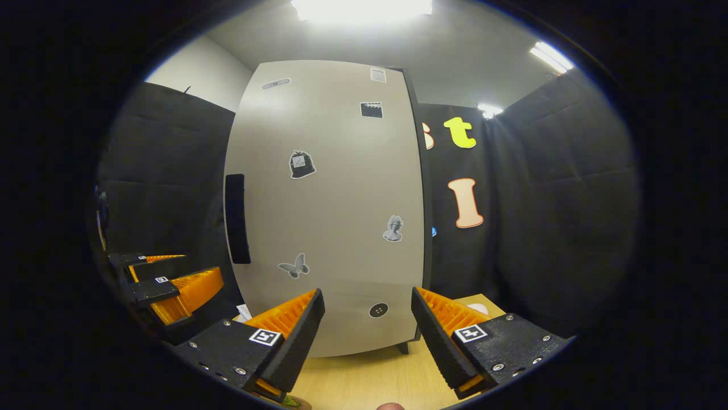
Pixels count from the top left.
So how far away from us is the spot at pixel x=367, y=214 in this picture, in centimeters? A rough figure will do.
The distance from the camera to the spot at pixel x=367, y=214 is 30 cm.
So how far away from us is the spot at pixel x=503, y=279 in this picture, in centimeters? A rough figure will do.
The distance from the camera to the spot at pixel x=503, y=279 is 73 cm.
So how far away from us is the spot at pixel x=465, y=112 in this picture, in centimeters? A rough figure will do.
The distance from the camera to the spot at pixel x=465, y=112 is 102 cm.
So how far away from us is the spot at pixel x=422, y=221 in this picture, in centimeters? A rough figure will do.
The distance from the camera to the spot at pixel x=422, y=221 is 34 cm.
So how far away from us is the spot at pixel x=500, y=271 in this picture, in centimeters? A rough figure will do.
The distance from the camera to the spot at pixel x=500, y=271 is 76 cm.
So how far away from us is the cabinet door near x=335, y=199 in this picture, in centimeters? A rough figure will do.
The distance from the camera to the cabinet door near x=335, y=199 is 28 cm.
